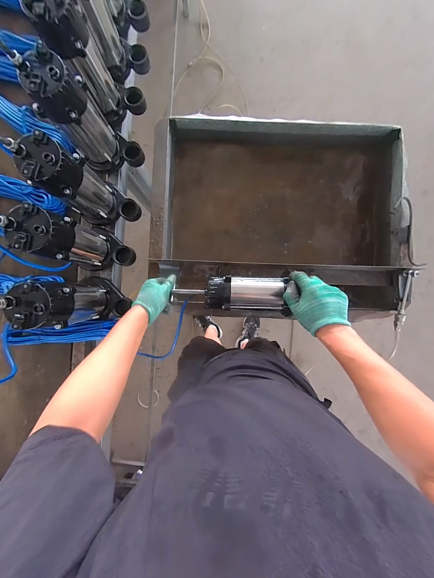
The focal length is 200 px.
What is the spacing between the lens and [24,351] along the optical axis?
23.18 inches

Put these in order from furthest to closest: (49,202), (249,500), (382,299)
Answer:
(382,299), (49,202), (249,500)

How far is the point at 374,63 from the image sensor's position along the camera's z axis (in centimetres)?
110.1

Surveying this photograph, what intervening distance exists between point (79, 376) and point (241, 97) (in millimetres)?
1849

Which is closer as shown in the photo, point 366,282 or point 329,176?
point 366,282

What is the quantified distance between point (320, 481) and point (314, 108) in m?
1.96

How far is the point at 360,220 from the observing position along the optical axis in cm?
70.0

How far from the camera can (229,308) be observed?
0.52 metres

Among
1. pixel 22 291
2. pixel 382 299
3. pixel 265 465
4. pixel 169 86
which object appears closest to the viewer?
pixel 265 465

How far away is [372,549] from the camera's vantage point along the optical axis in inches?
5.66

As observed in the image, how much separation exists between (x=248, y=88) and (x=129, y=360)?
2031 millimetres

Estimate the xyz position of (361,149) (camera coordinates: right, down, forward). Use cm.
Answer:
(48.1, -46.3, 67.7)

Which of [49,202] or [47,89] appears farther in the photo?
[49,202]

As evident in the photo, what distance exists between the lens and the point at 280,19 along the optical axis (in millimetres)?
1469

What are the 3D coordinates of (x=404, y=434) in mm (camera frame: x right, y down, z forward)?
(274, 213, 297)

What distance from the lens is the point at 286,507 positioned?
164 mm

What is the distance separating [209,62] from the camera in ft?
4.84

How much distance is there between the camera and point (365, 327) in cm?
140.8

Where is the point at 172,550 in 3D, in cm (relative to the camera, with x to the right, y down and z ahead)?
(-3.2, 18.4, 14.3)

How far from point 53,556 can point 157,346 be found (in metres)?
1.17

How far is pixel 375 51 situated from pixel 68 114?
1.68 m

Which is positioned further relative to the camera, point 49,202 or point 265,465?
point 49,202

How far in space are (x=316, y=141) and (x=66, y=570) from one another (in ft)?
3.07
